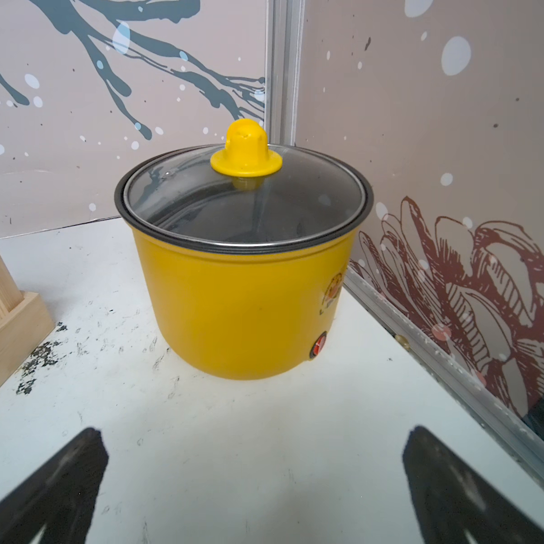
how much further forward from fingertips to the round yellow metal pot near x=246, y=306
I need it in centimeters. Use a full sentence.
To be level with the round yellow metal pot near x=246, y=306, the gripper must still advance 8.8cm.
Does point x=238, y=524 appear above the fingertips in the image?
No.
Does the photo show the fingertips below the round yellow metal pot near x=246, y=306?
Yes.
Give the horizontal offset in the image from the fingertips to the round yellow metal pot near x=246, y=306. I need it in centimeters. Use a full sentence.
The lateral offset of the round yellow metal pot near x=246, y=306 from the gripper fingertips is 0.6cm left.
